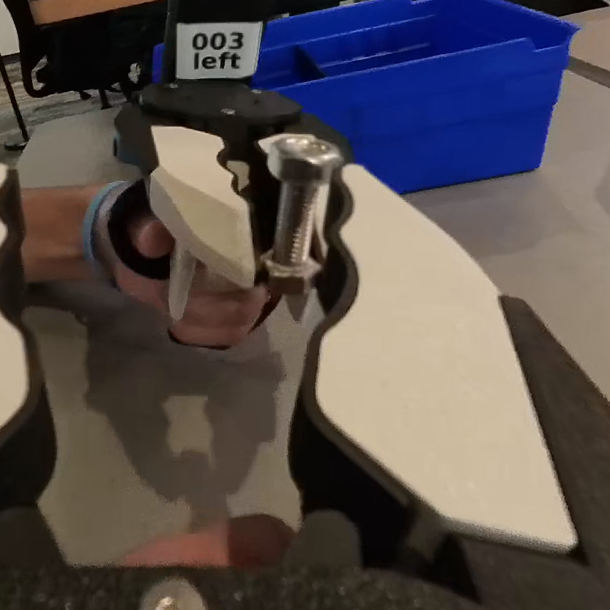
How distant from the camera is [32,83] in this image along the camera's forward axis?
6.563 ft

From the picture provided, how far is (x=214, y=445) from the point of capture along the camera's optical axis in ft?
0.93

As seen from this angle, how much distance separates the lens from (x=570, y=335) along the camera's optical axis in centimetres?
32.7

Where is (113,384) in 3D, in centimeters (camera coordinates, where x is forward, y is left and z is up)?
(31.6, 10.6, -4.2)

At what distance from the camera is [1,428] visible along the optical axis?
0.216ft

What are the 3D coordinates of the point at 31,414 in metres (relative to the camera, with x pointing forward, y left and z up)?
(0.068, 0.033, -0.013)

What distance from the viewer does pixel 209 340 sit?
0.28 m

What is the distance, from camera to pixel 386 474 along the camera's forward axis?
0.07 metres

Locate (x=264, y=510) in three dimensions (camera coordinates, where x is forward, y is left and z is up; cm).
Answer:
(25.8, 2.0, -8.1)

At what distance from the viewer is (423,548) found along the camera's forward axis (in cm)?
7.1

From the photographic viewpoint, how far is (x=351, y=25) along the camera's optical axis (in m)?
0.55

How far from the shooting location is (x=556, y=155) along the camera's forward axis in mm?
479
